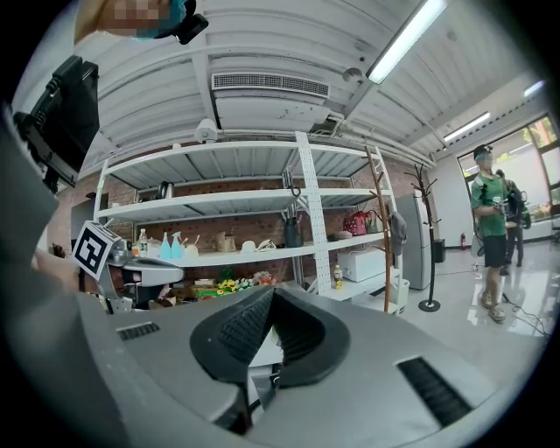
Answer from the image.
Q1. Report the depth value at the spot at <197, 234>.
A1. 1.392 metres.

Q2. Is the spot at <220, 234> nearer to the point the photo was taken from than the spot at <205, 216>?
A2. Yes.

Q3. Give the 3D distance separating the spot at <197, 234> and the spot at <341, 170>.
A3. 1.931 metres.

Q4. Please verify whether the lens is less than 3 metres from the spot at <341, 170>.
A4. Yes.

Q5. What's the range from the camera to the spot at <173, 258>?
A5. 0.814 metres.

